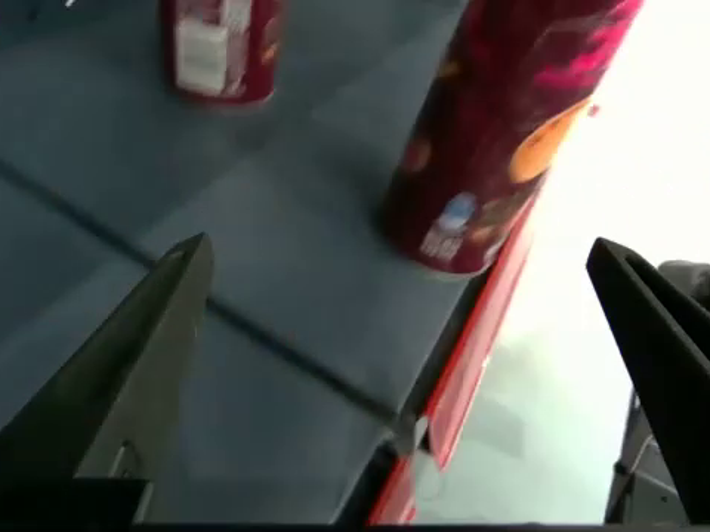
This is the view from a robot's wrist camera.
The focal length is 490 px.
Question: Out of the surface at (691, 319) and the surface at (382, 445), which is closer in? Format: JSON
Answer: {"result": "surface at (691, 319)"}

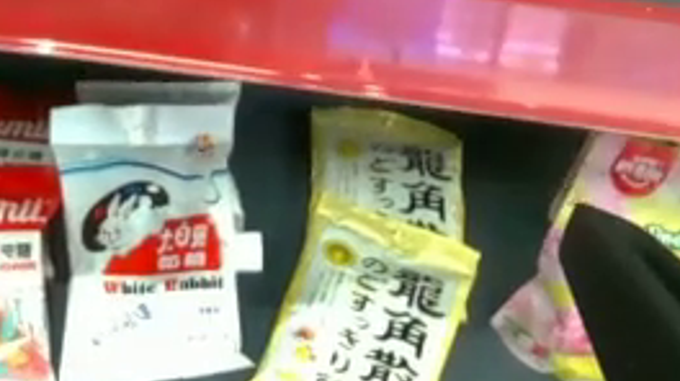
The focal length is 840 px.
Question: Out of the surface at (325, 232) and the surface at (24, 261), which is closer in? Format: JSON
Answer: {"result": "surface at (24, 261)"}

